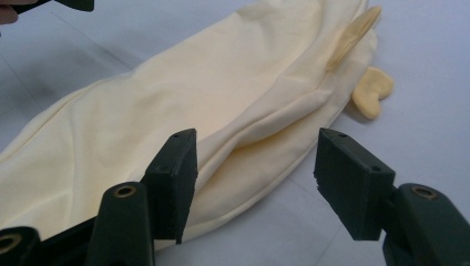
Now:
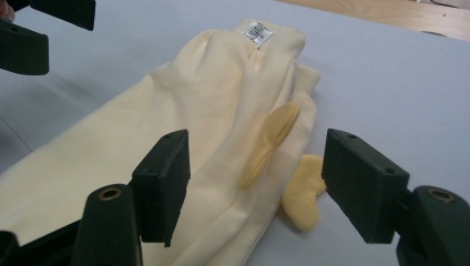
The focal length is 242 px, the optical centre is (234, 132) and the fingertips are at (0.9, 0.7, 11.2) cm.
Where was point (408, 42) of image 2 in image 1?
out of view
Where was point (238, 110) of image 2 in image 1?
[321, 26]
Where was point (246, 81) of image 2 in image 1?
[328, 5]
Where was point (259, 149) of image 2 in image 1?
[344, 41]
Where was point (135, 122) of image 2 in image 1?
[227, 44]
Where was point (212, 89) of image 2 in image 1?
[296, 14]
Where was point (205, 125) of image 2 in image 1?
[291, 40]
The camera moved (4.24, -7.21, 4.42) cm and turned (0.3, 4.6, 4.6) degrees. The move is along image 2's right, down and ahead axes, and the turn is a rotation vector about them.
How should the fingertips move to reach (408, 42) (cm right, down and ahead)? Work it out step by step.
In image 1: out of view, so can't triangulate
Depth by eye ≈ 22.4 cm
Right of the camera ≈ 16.3 cm
Down from the camera ≈ -8.4 cm
Offset = (right, down, depth) − fingertips = (16.3, -8.4, 22.4) − (0.9, 0.7, 11.2) = (15.4, -9.1, 11.2) cm
Would closing now pinch that exact spot? no
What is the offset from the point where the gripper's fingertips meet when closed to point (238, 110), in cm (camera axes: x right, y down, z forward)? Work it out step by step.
In image 1: (321, 26)
Lens distortion: small
Without the rotation = (321, 26) rotated by (-0.3, -4.6, -4.6) degrees = (291, 24)
Shift in y = 24 − 110 = -86 px
Pixels from centre = 24 − 132 = -108 px
Depth = (focal length × move down − pixels from centre × move ahead) ÷ shift = (242 × (-7.21) − (-108) × 4.42) ÷ (-86) = (-1744.82 − (-477.36)) ÷ (-86) = -1267.46 ÷ (-86) = 14.7 cm
Right of the camera = (x − centre x) × depth ÷ focal length = (238 − 234) × 14.7 ÷ 242 = 0.2 cm
Down from the camera = (y − centre y) × depth ÷ focal length = (110 − 132) × 14.7 ÷ 242 = -1.3 cm
Offset = (right, down, depth) − fingertips = (0.2, -1.3, 14.7) − (0.9, 0.7, 11.2) = (-0.7, -2.0, 3.5) cm
Would closing now pinch that exact spot? no
